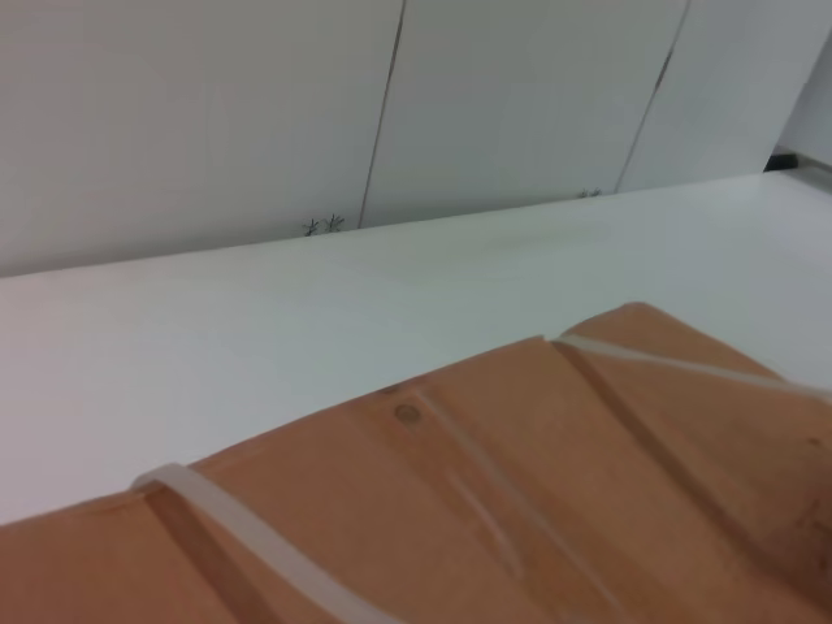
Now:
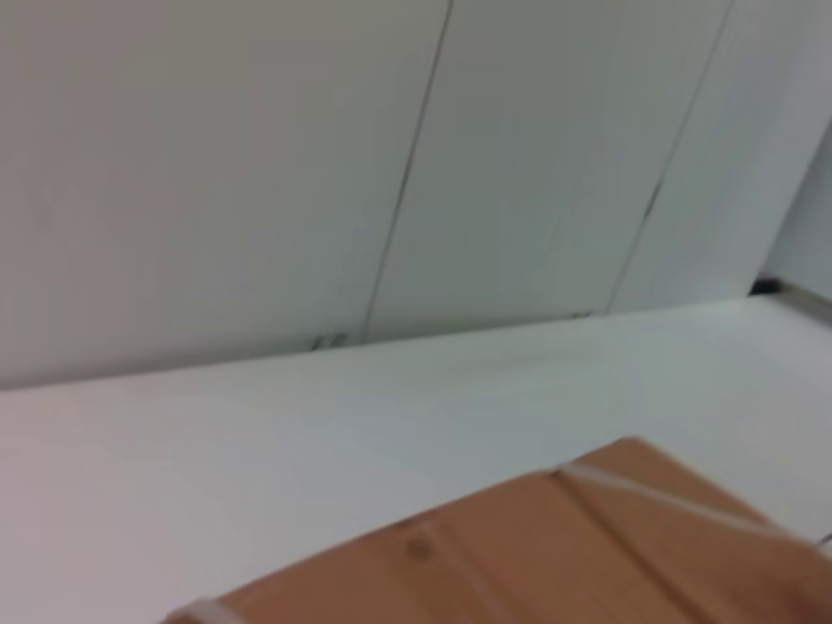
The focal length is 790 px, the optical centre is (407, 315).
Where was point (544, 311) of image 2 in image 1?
[549, 191]
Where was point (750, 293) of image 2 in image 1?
[767, 168]
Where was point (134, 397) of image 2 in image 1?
[122, 284]
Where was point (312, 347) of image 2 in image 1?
[307, 233]
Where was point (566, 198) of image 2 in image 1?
[570, 66]
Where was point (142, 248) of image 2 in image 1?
[116, 127]
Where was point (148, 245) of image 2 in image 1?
[123, 122]
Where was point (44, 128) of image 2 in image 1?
out of view
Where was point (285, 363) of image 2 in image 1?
[278, 248]
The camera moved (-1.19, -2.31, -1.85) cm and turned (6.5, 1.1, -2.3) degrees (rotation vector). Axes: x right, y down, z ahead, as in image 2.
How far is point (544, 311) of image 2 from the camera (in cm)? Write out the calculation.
Match in image 1: (549, 191)
Lens distortion: small
Without the rotation = (549, 191) rotated by (-6.5, -1.1, 2.3) degrees = (535, 287)
Disparity in y = 287 - 311 = -24 px
Pixels from centre = 287 - 315 = -28 px
Depth = (focal length * move down - pixels from centre * move ahead) / disparity = (790 * (-2.31) - (-28) * (-1.85)) / (-24) = (-1824.9 - 51.8) / (-24) = -1876.7 / (-24) = 78.2 cm
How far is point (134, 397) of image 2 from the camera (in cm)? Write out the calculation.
Match in image 1: (122, 284)
Lens distortion: small
Without the rotation = (122, 284) rotated by (-6.5, -1.1, 2.3) degrees = (104, 362)
Disparity in y = 362 - 397 = -35 px
Pixels from centre = 362 - 315 = 47 px
Depth = (focal length * move down - pixels from centre * move ahead) / disparity = (790 * (-2.31) - 47 * (-1.85)) / (-35) = (-1824.9 - (-86.95)) / (-35) = -1737.95 / (-35) = 49.7 cm
